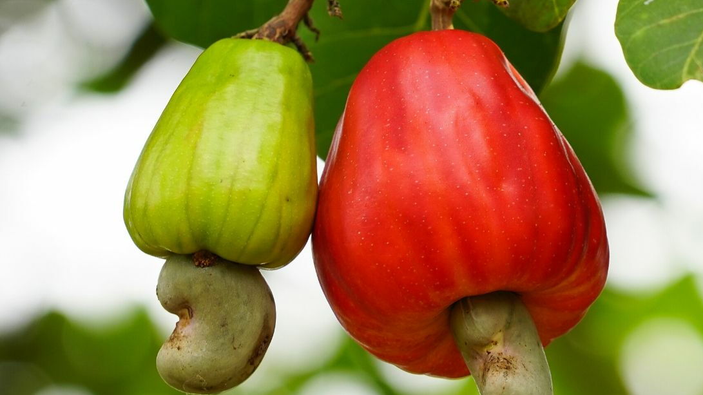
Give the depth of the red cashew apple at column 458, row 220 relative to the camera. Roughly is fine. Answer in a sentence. I'd say 397 millimeters.
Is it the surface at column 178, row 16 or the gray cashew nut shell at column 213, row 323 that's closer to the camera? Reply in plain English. The gray cashew nut shell at column 213, row 323, I think.
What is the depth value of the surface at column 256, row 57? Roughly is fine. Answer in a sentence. It's roughly 413 millimeters from the lens.
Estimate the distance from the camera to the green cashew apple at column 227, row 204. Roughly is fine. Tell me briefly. Maybe 393 millimeters.
